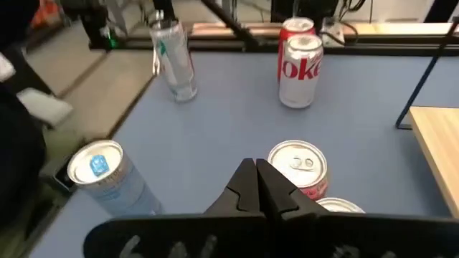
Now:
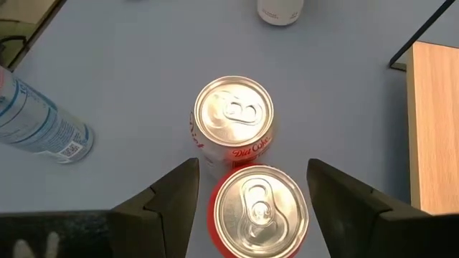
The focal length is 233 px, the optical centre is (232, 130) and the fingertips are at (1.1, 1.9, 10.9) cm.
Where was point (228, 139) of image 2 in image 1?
[298, 183]
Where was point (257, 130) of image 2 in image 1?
[317, 175]
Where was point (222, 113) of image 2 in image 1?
[289, 165]
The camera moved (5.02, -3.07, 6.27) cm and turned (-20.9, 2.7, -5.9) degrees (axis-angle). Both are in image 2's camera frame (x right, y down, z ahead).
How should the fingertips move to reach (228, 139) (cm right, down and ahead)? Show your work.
Same point in image 1: (298, 183)
Lens distortion: small
Corrected for the turn = (298, 183) rotated by (20.9, -2.7, 5.9) degrees = (284, 103)
Disparity in x = 284 - 228 = 56 px
Pixels from centre = 284 - 232 = 52 px
Depth = (focal length · move right - pixels from centre · move ahead) / disparity = (233 · 5.02 - 52 · 6.27) / 56 = (1169.66 - 326.04) / 56 = 843.62 / 56 = 15.1 cm
Right of the camera = (x - centre x) · depth / focal length = (228 - 232) · 15.1 / 233 = -0.3 cm
Down from the camera = (y - centre y) · depth / focal length = (139 - 130) · 15.1 / 233 = 0.6 cm
Offset = (right, down, depth) - fingertips = (-0.3, 0.6, 15.1) - (1.1, 1.9, 10.9) = (-1.4, -1.3, 4.2) cm
Would the fingertips close on that exact spot? no
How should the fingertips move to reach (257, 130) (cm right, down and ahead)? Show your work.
Same point in image 1: (317, 175)
Lens distortion: small
Corrected for the turn = (317, 175) rotated by (20.9, -2.7, 5.9) degrees = (303, 97)
Disparity in x = 303 - 257 = 46 px
Pixels from centre = 303 - 232 = 71 px
Depth = (focal length · move right - pixels from centre · move ahead) / disparity = (233 · 5.02 - 71 · 6.27) / 46 = (1169.66 - 445.17) / 46 = 724.49 / 46 = 15.7 cm
Right of the camera = (x - centre x) · depth / focal length = (257 - 232) · 15.7 / 233 = 1.7 cm
Down from the camera = (y - centre y) · depth / focal length = (130 - 130) · 15.7 / 233 = 0.0 cm
Offset = (right, down, depth) - fingertips = (1.7, 0.0, 15.7) - (1.1, 1.9, 10.9) = (0.6, -1.9, 4.8) cm
Would the fingertips close on that exact spot? no
